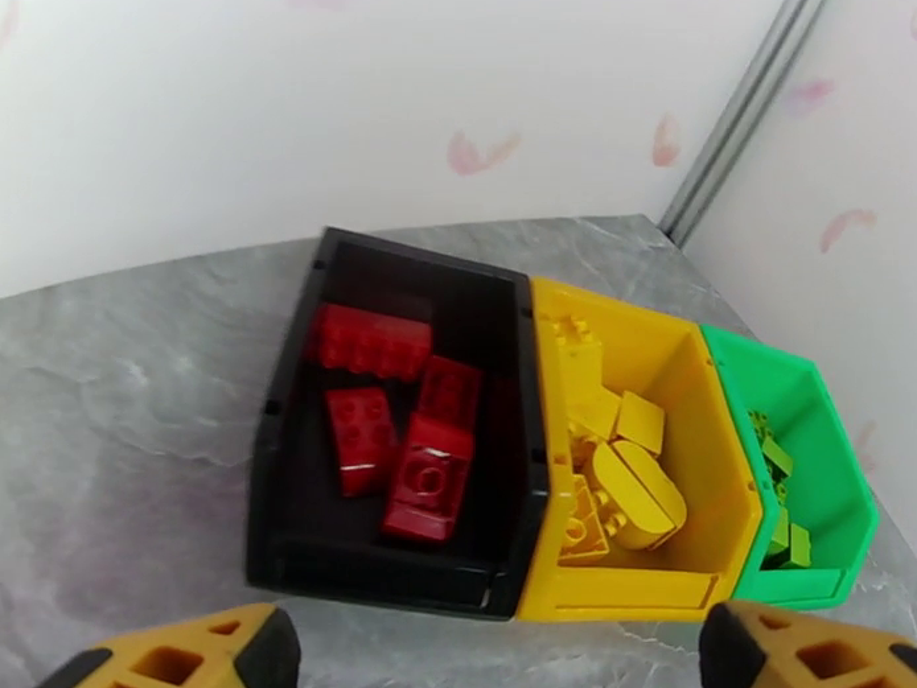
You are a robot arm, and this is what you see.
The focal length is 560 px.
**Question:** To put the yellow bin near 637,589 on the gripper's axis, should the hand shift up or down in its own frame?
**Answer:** down

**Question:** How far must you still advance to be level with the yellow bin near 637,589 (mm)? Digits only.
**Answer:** 110

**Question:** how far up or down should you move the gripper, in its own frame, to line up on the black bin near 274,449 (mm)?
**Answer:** down: 34

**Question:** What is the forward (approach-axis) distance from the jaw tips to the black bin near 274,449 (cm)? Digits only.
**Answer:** 10.0

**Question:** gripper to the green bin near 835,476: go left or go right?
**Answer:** right

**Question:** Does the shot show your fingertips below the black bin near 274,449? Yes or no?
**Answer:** yes

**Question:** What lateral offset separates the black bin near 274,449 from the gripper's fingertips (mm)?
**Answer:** left: 88

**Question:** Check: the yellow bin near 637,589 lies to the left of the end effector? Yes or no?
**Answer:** no

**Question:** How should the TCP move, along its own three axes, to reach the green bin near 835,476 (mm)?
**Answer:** right: 230, down: 136, forward: 195

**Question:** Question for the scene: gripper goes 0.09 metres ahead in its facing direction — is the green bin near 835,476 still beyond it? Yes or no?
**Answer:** yes

